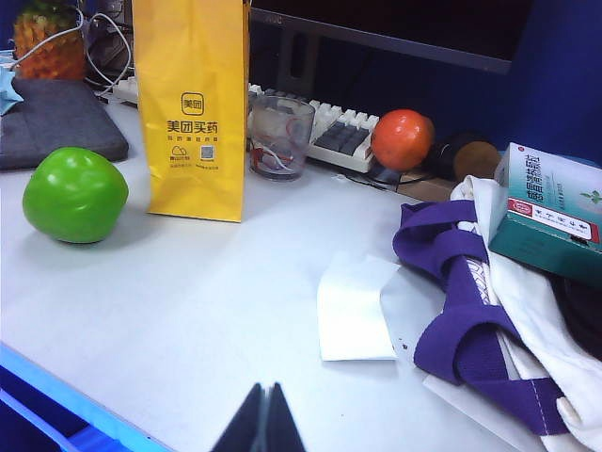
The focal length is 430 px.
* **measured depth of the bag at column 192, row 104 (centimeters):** 38.2
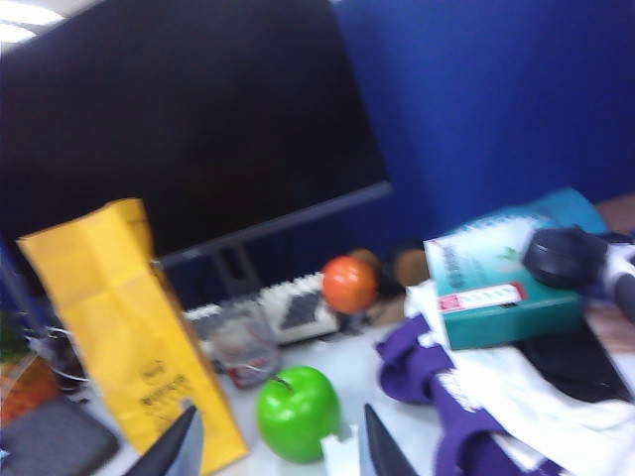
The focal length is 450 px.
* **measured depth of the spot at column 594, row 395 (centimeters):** 31.7
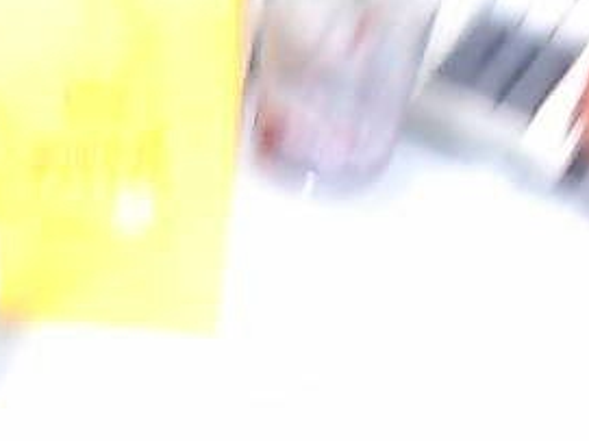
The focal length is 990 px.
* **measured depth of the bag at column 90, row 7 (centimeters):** 30.0
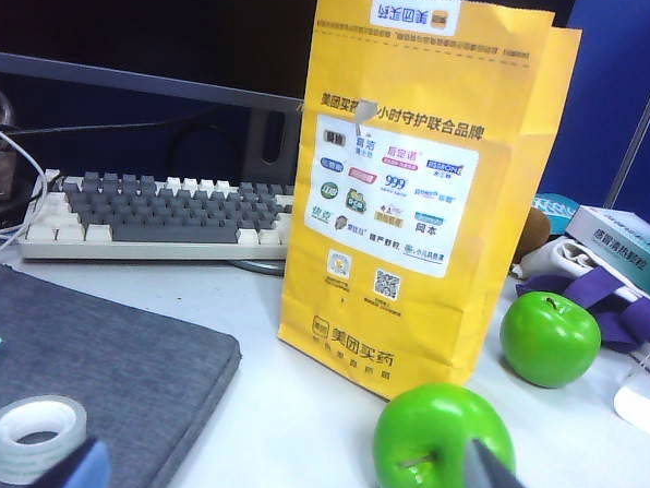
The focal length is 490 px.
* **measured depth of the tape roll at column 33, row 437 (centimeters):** 26.4
